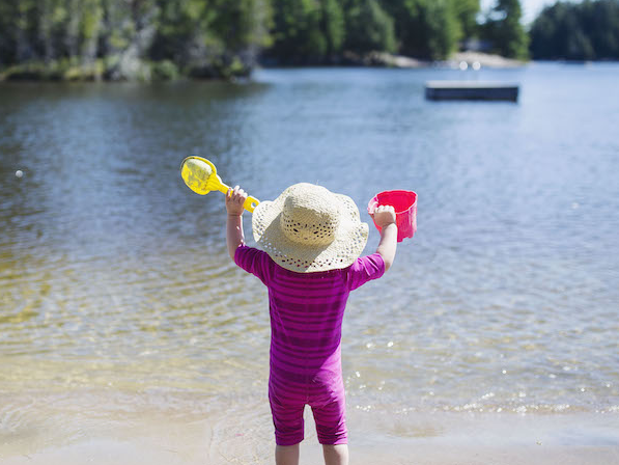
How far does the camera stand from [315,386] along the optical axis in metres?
3.74

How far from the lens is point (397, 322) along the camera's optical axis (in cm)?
772

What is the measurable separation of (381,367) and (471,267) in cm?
371

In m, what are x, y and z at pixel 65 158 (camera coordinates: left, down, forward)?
(5.87, -1.78, 18.52)

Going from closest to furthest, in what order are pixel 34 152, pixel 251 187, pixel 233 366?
pixel 233 366 < pixel 251 187 < pixel 34 152

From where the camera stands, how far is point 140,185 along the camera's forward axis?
604 inches

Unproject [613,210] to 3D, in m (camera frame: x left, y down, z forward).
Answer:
(-5.19, -0.40, 13.96)

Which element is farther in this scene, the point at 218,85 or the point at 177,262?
the point at 218,85

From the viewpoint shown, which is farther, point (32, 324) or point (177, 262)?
point (177, 262)

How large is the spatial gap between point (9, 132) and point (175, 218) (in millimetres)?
13163

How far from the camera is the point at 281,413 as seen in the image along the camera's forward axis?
3.82 metres

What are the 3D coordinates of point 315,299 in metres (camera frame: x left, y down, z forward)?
(-0.03, 0.31, 3.71)

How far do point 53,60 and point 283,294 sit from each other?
55368mm

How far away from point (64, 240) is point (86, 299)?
2.81m

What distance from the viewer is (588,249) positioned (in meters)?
11.0

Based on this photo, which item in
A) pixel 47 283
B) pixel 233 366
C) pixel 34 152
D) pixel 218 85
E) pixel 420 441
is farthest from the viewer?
pixel 218 85

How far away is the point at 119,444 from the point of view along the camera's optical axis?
15.8 feet

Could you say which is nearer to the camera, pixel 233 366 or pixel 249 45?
pixel 233 366

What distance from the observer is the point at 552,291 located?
29.3ft

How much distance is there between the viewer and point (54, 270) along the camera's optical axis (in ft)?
30.3

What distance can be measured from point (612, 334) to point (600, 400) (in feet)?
5.41

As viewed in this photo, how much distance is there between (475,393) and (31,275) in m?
5.37

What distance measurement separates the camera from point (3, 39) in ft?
180
